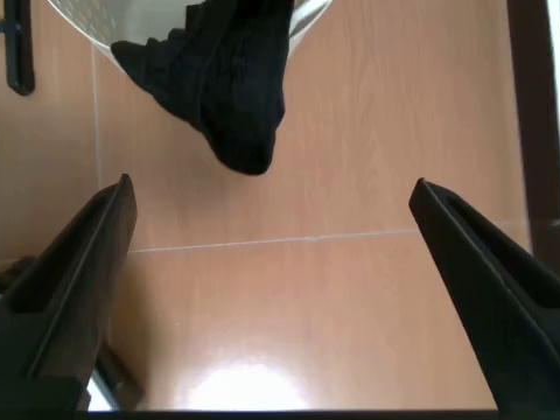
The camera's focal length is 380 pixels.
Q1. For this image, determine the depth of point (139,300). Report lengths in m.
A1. Approximately 0.676 m

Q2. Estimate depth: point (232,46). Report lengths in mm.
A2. Approximately 341 mm

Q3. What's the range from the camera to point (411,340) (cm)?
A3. Approximately 72.9 cm

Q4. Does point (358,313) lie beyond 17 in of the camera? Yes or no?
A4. Yes

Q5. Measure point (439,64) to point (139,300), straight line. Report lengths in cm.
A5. Approximately 73.1 cm

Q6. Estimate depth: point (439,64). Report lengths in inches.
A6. Approximately 30.0 in

